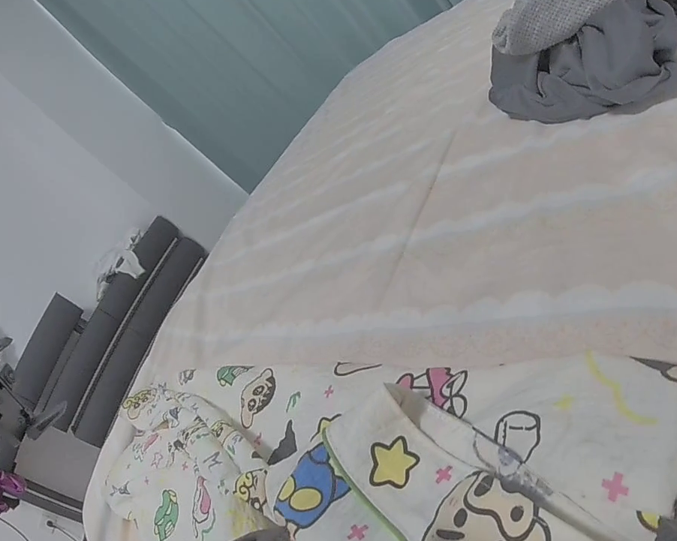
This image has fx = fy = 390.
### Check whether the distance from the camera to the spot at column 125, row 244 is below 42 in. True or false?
false

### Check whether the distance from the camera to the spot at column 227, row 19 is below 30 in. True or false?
false

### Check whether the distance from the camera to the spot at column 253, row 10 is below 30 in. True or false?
false

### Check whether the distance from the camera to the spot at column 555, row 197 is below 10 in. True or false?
true

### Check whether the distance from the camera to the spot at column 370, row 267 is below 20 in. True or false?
true

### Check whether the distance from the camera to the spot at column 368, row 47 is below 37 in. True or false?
false

